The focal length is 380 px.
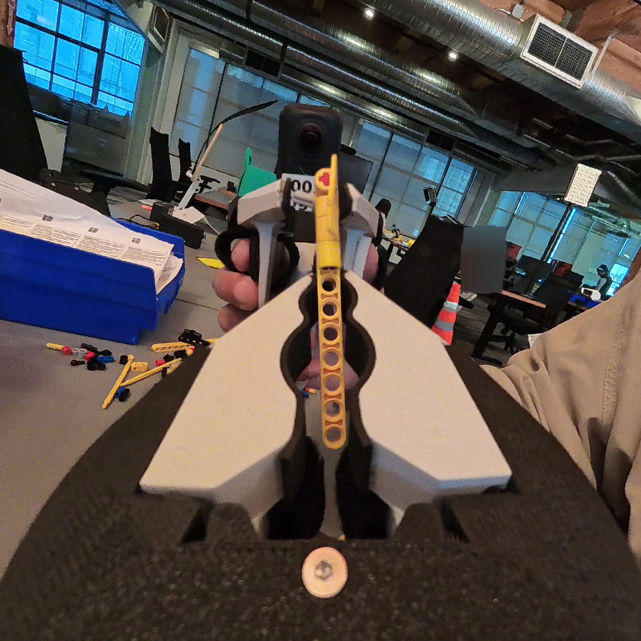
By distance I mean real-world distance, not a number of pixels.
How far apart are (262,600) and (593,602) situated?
44 millimetres

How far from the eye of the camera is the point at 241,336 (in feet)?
0.327

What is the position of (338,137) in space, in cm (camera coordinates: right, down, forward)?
(1.4, -13.2, 26.5)

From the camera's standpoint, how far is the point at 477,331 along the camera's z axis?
4.199m

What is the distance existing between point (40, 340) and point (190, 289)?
0.311m

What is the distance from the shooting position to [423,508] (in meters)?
0.061

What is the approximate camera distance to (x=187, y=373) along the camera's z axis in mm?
89

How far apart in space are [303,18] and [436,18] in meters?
2.193

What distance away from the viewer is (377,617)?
47 mm

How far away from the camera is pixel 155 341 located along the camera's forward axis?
0.484 metres

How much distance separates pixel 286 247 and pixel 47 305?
340 millimetres

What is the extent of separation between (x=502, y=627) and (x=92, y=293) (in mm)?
470

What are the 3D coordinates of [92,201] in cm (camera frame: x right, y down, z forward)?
(-42.8, -22.7, 72.1)

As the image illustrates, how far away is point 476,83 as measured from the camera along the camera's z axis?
4733 mm

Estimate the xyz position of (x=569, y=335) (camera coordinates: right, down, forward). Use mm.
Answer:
(260, 14, 383)

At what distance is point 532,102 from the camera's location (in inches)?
188.97

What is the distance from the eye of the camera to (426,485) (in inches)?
2.55

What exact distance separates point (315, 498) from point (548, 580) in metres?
0.272
